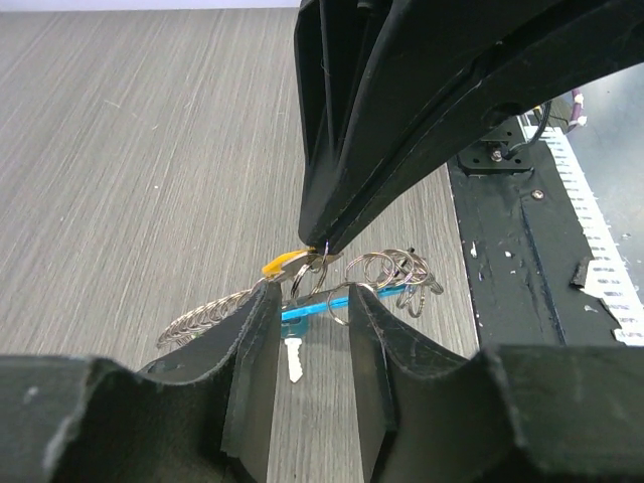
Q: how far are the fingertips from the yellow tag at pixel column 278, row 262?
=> approx 20mm
